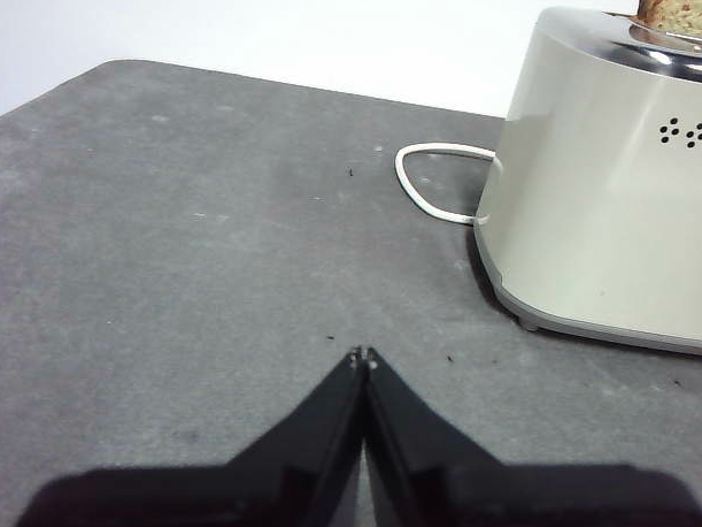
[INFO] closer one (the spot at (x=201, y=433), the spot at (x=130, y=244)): the spot at (x=201, y=433)
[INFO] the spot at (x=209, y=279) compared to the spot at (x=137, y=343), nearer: the spot at (x=137, y=343)
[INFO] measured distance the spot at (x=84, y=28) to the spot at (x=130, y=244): 50.7 cm
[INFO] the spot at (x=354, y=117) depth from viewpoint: 66.3 cm
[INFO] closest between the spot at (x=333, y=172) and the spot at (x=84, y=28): the spot at (x=333, y=172)
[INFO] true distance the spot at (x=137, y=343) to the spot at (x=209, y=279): 7.0 cm
